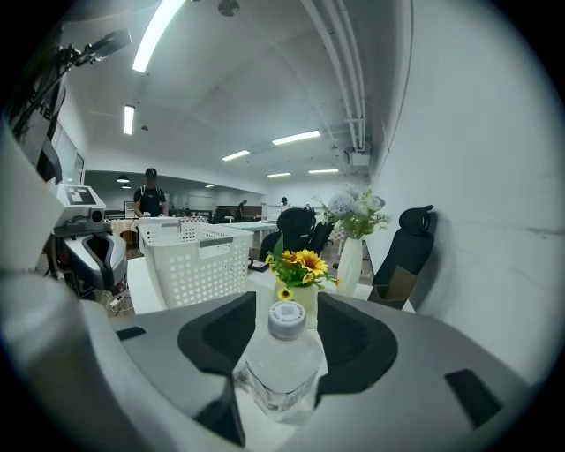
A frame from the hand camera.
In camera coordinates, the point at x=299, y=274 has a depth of 33.7 cm.
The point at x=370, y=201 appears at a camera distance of 30.9 cm.
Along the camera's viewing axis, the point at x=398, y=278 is 28.9 cm out.
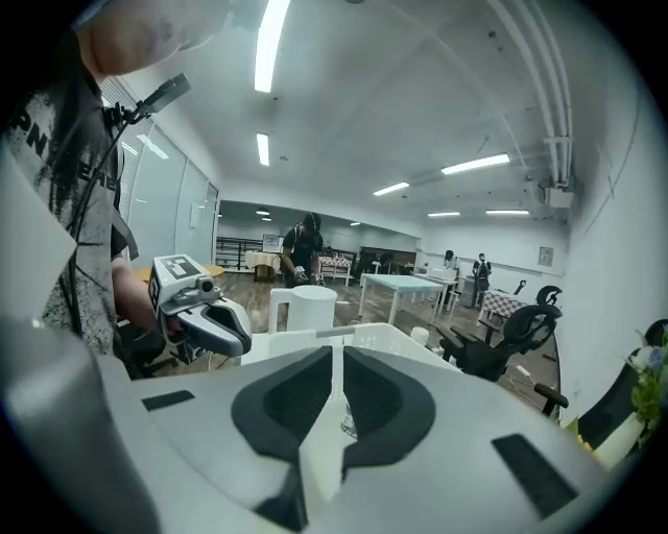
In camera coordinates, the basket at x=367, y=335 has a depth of 31.6 cm.
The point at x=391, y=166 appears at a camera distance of 380.2 cm.
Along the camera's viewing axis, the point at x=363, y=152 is 346.4 cm out.
